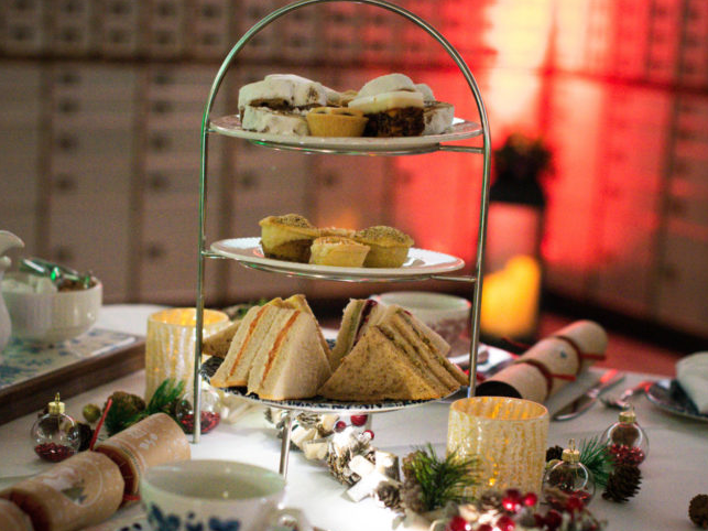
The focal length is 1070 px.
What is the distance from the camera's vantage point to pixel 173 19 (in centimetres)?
416

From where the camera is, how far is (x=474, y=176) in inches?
192

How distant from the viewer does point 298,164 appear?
14.6 ft

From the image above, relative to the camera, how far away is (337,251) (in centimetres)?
115

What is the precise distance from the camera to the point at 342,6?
180 inches

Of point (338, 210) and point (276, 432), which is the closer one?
point (276, 432)

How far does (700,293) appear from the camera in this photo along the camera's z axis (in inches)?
169

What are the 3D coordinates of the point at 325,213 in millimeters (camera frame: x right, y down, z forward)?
(-123, -222, 4576)

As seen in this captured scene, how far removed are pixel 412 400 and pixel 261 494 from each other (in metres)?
0.29

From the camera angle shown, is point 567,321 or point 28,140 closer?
point 28,140

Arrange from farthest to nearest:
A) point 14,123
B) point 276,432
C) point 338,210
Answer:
point 338,210 → point 14,123 → point 276,432

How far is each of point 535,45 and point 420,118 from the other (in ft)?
13.6

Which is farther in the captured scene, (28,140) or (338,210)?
(338,210)

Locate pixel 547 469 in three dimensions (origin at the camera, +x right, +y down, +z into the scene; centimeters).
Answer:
(20, 22, 114)

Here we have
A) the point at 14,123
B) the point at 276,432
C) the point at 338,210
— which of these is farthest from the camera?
the point at 338,210

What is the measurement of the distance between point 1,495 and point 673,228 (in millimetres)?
3876

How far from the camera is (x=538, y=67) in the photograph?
518 cm

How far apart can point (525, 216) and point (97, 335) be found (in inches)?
121

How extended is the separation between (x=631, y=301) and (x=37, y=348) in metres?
3.58

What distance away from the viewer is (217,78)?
1242mm

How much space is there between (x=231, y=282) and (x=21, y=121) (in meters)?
1.06

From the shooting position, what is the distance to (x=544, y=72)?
520 centimetres

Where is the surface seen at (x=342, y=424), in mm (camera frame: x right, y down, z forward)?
(-13, 183, 1228)
